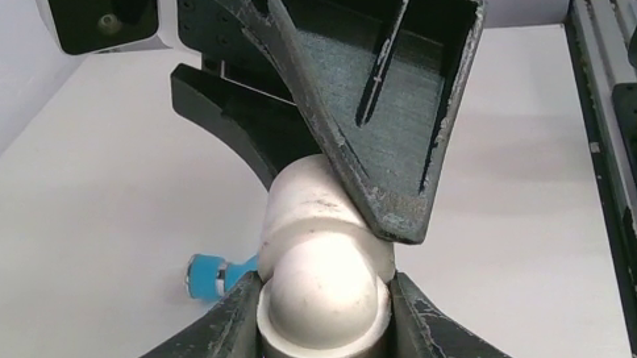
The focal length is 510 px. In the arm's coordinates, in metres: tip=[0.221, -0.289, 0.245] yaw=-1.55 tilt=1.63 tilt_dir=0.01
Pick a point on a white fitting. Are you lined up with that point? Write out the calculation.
White fitting: at (325, 269)
Spot straight below the gripper: (326, 287)
Offset right in the picture ≈ 0.006 m
Offset up in the picture ≈ -0.017 m (measured parallel to the ground, though from here the point appears above the landing spot)
Picture right, in the arm's axes = (cos(yaw), sin(yaw)) = (cos(-1.55), sin(-1.55)) = (0.021, -1.000)
Picture up, in the arm's axes = (-sin(yaw), cos(yaw)) = (1.000, 0.021)
Move = offset right × picture right + offset up × picture up = 0.006 × (0.021, -1.000) + (-0.017) × (1.000, 0.021) = (-0.017, -0.006) m
Goal = tip + move = (0.221, -0.289) + (-0.017, -0.006) = (0.204, -0.295) m
Distance to move = √((-0.017)² + (-0.006)²) = 0.018 m
Lined up (within 0.02 m)? 0.018 < 0.02, so yes
